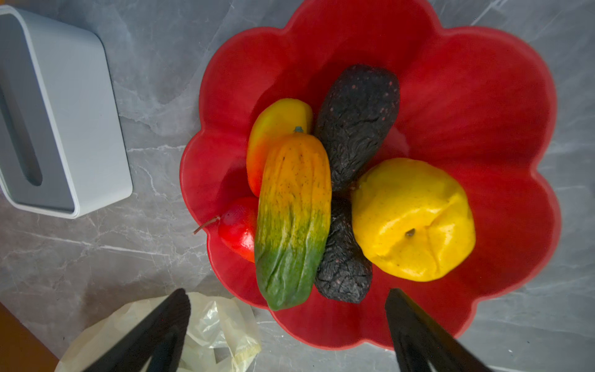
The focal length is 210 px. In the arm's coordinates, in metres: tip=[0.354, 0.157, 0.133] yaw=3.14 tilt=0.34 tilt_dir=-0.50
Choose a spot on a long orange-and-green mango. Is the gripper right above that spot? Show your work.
Long orange-and-green mango: at (293, 222)
Going straight down, the gripper lands at: (307, 245)
Error right in the picture ≈ -0.008 m
Error up in the picture ≈ 0.017 m
Picture right, in the arm's axes = (cos(yaw), sin(yaw)) = (cos(3.14), sin(3.14)) = (-1.000, 0.002)
Picture up, in the arm's axes = (-sin(yaw), cos(yaw)) = (-0.002, -1.000)
Move = error right × picture right + error up × picture up = -0.008 × (-1.000, 0.002) + 0.017 × (-0.002, -1.000) = (0.008, -0.017) m
Target = tip + move = (0.354, 0.157) + (0.008, -0.017) = (0.362, 0.140) m
Distance to move = √(0.008² + (-0.017)²) = 0.019 m
Lined up (within 0.02 m)? 0.019 < 0.02, so yes
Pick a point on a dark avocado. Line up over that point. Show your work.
Dark avocado: at (357, 123)
Going straight down, the gripper lands at: (307, 245)
Error right in the picture ≈ 0.023 m
Error up in the picture ≈ 0.069 m
Picture right, in the arm's axes = (cos(yaw), sin(yaw)) = (cos(3.14), sin(3.14)) = (-1.000, 0.002)
Picture up, in the arm's axes = (-sin(yaw), cos(yaw)) = (-0.002, -1.000)
Move = error right × picture right + error up × picture up = 0.023 × (-1.000, 0.002) + 0.069 × (-0.002, -1.000) = (-0.023, -0.069) m
Target = tip + move = (0.354, 0.157) + (-0.023, -0.069) = (0.331, 0.088) m
Distance to move = √((-0.023)² + (-0.069)²) = 0.073 m
Lined up to begin with (within 0.02 m)? 0.073 ≥ 0.02, so no
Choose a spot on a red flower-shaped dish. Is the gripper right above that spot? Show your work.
Red flower-shaped dish: at (482, 81)
Going straight down, the gripper lands at: (307, 245)
Error right in the picture ≈ 0.091 m
Error up in the picture ≈ 0.091 m
Picture right, in the arm's axes = (cos(yaw), sin(yaw)) = (cos(3.14), sin(3.14)) = (-1.000, 0.002)
Picture up, in the arm's axes = (-sin(yaw), cos(yaw)) = (-0.002, -1.000)
Move = error right × picture right + error up × picture up = 0.091 × (-1.000, 0.002) + 0.091 × (-0.002, -1.000) = (-0.091, -0.091) m
Target = tip + move = (0.354, 0.157) + (-0.091, -0.091) = (0.263, 0.066) m
Distance to move = √((-0.091)² + (-0.091)²) = 0.129 m
Lined up (within 0.02 m)? 0.129 ≥ 0.02, so no
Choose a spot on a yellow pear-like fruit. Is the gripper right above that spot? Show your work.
Yellow pear-like fruit: at (412, 219)
Going straight down, the gripper lands at: (307, 245)
Error right in the picture ≈ 0.059 m
Error up in the picture ≈ 0.020 m
Picture right, in the arm's axes = (cos(yaw), sin(yaw)) = (cos(3.14), sin(3.14)) = (-1.000, 0.002)
Picture up, in the arm's axes = (-sin(yaw), cos(yaw)) = (-0.002, -1.000)
Move = error right × picture right + error up × picture up = 0.059 × (-1.000, 0.002) + 0.020 × (-0.002, -1.000) = (-0.059, -0.020) m
Target = tip + move = (0.354, 0.157) + (-0.059, -0.020) = (0.295, 0.137) m
Distance to move = √((-0.059)² + (-0.020)²) = 0.062 m
Lined up (within 0.02 m)? 0.062 ≥ 0.02, so no
